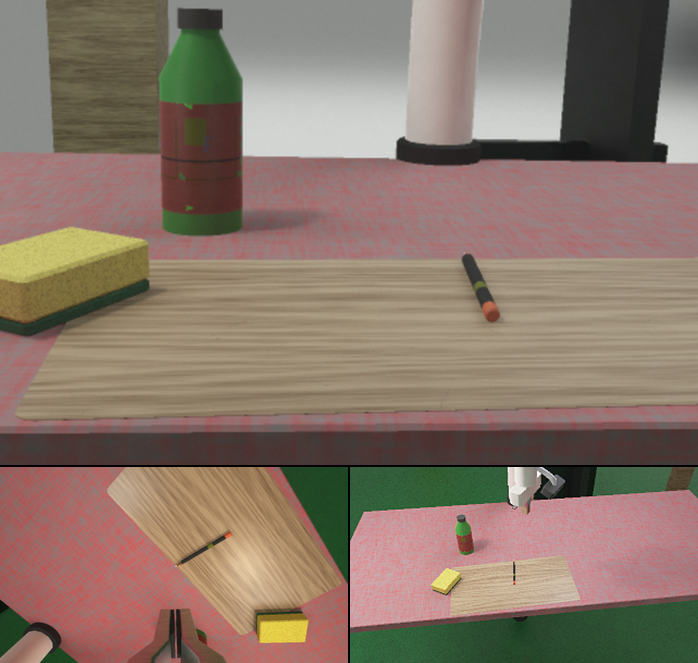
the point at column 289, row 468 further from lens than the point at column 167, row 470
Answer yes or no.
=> yes
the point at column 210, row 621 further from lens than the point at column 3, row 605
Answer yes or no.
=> no
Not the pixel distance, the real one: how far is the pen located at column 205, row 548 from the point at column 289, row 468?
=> 37.7 inches
